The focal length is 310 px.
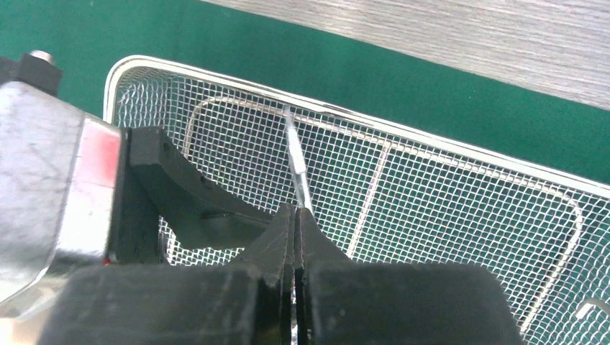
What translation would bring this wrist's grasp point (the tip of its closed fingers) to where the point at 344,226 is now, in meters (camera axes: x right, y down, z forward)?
(0.038, 0.022, 0.103)

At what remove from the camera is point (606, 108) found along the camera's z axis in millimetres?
204

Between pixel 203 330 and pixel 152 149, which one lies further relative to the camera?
pixel 152 149

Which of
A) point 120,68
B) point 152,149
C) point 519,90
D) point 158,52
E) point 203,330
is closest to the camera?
point 203,330

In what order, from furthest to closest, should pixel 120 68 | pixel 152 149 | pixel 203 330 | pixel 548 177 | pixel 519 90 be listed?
pixel 519 90 → pixel 120 68 → pixel 548 177 → pixel 152 149 → pixel 203 330

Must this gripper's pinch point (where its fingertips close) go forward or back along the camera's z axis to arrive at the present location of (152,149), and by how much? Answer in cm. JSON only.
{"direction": "back", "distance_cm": 2.3}

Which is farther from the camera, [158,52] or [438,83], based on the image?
[158,52]

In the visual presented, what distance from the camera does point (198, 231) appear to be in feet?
0.56

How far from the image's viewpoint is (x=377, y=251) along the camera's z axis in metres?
0.25

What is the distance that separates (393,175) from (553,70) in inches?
4.88

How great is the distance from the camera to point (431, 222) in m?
0.24

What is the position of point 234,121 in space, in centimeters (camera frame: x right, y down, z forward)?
(-5.4, -4.4, 24.8)

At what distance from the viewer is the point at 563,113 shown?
0.684ft

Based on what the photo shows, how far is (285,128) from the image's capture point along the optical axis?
24.0cm

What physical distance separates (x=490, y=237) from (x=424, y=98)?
119mm

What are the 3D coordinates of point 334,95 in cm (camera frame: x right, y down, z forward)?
(2.5, -6.1, 23.2)

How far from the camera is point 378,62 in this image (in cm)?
22.2

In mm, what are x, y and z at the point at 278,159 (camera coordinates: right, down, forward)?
(-18, -13, 250)

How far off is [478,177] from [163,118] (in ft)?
0.80

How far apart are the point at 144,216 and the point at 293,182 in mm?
131

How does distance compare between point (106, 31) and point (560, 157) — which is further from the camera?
point (106, 31)

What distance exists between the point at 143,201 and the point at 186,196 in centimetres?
1.8

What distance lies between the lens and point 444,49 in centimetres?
21.2

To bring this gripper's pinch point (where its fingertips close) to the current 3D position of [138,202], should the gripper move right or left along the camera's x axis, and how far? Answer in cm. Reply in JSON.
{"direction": "left", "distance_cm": 6.5}

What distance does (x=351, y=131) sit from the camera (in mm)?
233

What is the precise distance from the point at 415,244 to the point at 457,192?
0.05 metres

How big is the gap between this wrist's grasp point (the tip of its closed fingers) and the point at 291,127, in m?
0.10
